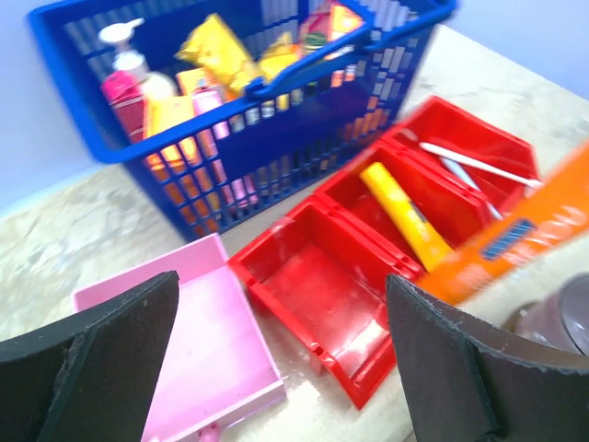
The gripper's remaining advance to be level with the orange toothpaste tube near <548, 218> is 40 millimetres.
The left/right gap between the gripper fingers and the orange toothpaste tube near <548, 218> measures 134 millimetres to the right.
The yellow toothpaste tube near <430, 248> is positioned to the gripper's right.
Only counting the approach direction, the blue basket near <281, 151> is forward of the fingertip plane by 243 millimetres.
